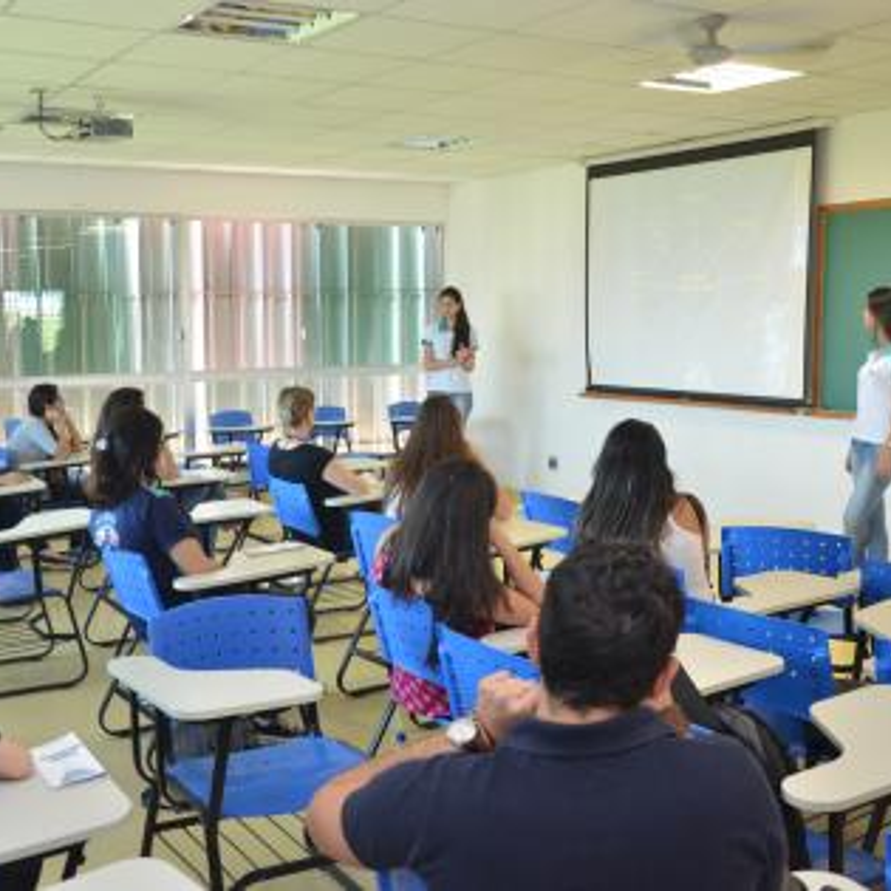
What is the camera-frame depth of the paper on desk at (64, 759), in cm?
206.8
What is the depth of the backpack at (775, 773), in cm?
200.3
